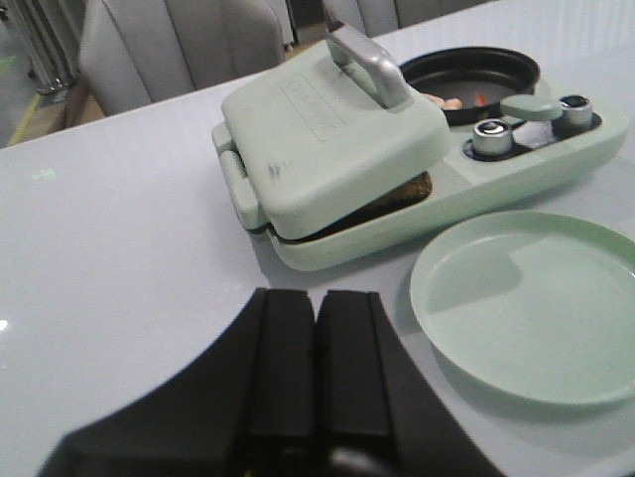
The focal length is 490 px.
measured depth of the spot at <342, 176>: 37.8 centimetres
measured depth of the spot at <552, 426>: 30.1 centimetres
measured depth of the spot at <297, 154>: 41.7 centimetres
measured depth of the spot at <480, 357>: 34.2 centimetres
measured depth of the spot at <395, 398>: 7.8 centimetres
